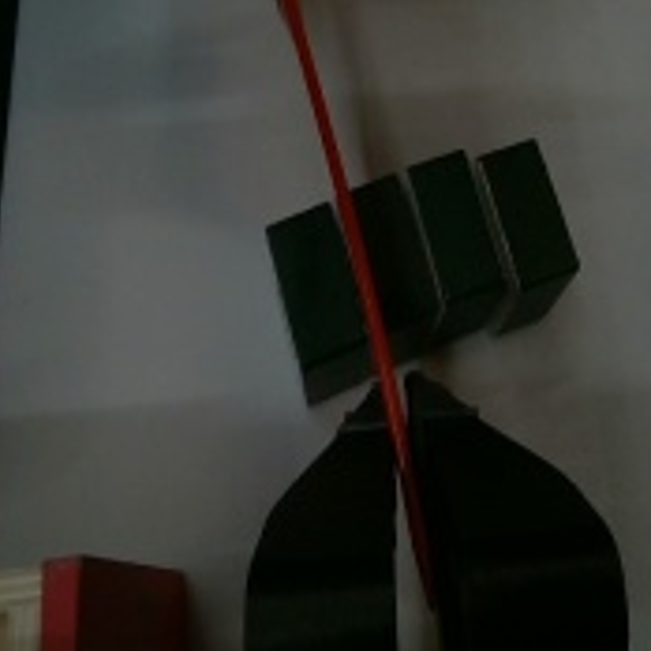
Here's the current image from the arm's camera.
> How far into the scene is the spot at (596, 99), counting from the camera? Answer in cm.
20.6 cm
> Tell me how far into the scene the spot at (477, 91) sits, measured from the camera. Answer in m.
0.209 m
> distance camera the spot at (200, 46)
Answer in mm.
220 mm
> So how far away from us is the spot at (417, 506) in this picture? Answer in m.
0.115 m
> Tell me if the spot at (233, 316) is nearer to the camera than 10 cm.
nope
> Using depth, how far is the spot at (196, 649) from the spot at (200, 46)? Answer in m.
0.156 m
